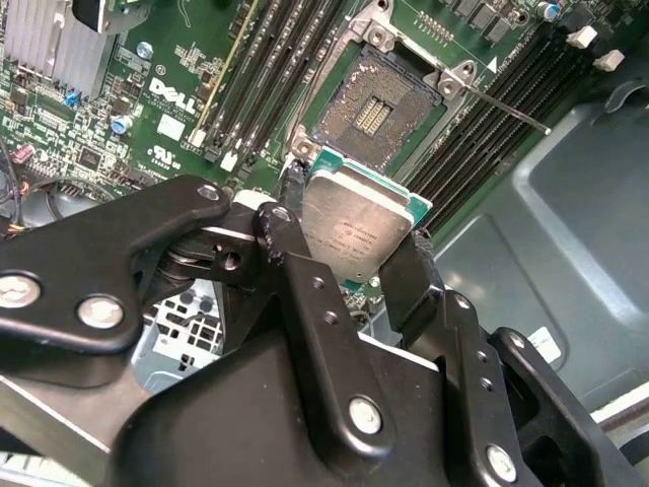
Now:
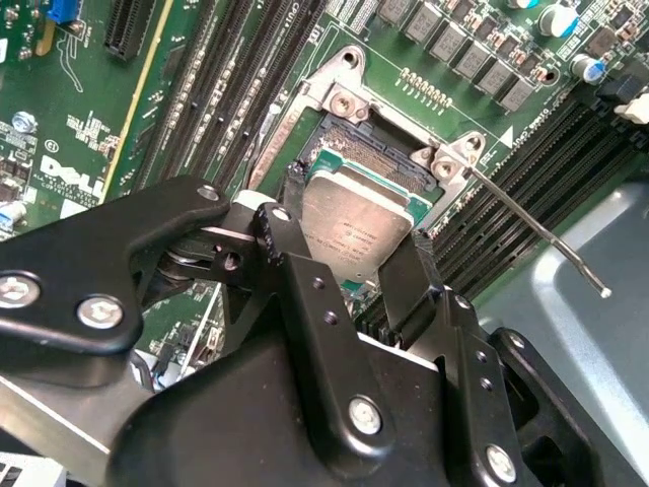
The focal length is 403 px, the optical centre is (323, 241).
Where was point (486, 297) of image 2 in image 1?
[477, 201]
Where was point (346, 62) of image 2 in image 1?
[379, 7]
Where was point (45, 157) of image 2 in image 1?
[154, 79]
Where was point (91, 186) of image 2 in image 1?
[185, 103]
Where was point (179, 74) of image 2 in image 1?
[263, 13]
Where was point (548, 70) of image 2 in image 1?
[520, 13]
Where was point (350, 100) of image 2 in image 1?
[382, 33]
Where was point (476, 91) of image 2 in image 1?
[470, 29]
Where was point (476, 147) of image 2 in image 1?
[470, 72]
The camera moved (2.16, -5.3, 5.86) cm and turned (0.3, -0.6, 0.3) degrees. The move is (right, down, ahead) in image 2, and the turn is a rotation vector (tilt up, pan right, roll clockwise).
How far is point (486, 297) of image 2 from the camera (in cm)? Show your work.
Same point in image 1: (477, 201)
Lens distortion: small
Corrected for the turn = (477, 201) rotated by (-0.3, 0.6, -0.3) degrees = (482, 202)
Shift in y = 202 - 297 = -95 px
Pixels from centre = 202 - 241 = -39 px
Depth = (focal length · move down - pixels from centre · move ahead) / shift = (403 · (-5.3) - (-39) · 5.86) / (-95) = (-2135.9 - (-228.54)) / (-95) = -1907.36 / (-95) = 20.1 cm
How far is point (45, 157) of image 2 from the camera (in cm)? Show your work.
Same point in image 1: (154, 79)
Lens distortion: small
Corrected for the turn = (154, 79) rotated by (-0.3, 0.6, -0.3) degrees = (158, 83)
Shift in x = 158 - 45 = 113 px
Pixels from centre = 158 - 323 = -165 px
Depth = (focal length · move right - pixels from centre · move ahead) / shift = (403 · 2.16 - (-165) · 5.86) / 113 = (870.48 - (-966.9)) / 113 = 1837.38 / 113 = 16.3 cm
